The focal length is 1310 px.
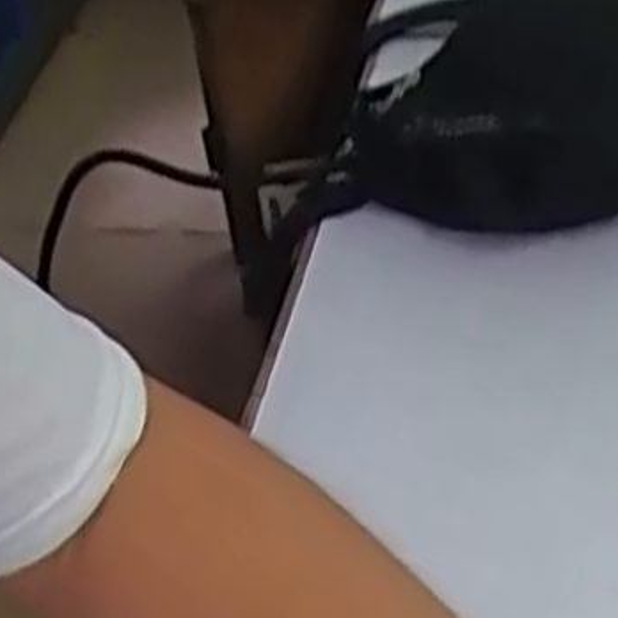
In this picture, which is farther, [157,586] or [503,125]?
[503,125]

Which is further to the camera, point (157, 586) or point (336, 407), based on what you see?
point (336, 407)

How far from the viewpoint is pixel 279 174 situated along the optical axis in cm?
131.5

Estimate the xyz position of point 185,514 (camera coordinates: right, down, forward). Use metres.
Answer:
(-0.034, 0.057, 0.364)

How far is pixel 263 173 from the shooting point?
4.384 feet

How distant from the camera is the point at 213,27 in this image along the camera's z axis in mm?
1250

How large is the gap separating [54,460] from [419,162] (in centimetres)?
22.9

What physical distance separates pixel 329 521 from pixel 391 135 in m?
0.221

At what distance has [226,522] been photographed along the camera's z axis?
14.19 inches

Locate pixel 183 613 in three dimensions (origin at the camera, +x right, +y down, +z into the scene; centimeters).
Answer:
(-3.3, 8.1, 35.2)

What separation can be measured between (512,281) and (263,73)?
727 mm

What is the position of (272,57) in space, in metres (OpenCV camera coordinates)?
(-0.032, -0.223, 1.182)

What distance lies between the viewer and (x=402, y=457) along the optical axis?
475 millimetres

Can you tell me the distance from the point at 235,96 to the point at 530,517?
900mm

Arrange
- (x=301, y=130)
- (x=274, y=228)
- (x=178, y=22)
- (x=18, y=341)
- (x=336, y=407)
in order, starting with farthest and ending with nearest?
(x=178, y=22)
(x=274, y=228)
(x=301, y=130)
(x=336, y=407)
(x=18, y=341)

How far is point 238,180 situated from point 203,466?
1058 millimetres

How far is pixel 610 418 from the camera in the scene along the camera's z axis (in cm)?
45.1

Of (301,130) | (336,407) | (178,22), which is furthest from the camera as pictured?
(178,22)

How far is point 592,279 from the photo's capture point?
0.514m

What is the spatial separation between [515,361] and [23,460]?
0.678 ft

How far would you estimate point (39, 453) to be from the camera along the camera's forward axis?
1.133ft

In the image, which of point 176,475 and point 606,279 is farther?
point 606,279

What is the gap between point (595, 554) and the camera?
0.427 m
